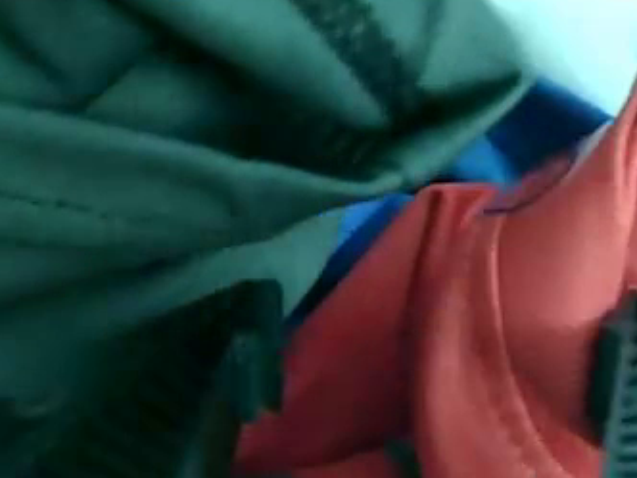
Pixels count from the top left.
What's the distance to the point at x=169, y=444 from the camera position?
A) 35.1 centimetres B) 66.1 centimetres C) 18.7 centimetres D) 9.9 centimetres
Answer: D) 9.9 centimetres
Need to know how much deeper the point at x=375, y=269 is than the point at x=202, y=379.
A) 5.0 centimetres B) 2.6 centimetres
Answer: B) 2.6 centimetres
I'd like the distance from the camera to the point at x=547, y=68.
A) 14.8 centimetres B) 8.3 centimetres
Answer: A) 14.8 centimetres
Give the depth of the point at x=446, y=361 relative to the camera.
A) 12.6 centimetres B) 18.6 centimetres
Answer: A) 12.6 centimetres
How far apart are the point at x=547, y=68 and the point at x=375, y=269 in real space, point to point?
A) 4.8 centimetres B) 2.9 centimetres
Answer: A) 4.8 centimetres
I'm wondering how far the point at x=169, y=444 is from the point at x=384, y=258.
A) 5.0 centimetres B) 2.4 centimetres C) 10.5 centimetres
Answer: A) 5.0 centimetres
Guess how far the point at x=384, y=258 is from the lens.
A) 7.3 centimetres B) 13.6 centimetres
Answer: B) 13.6 centimetres
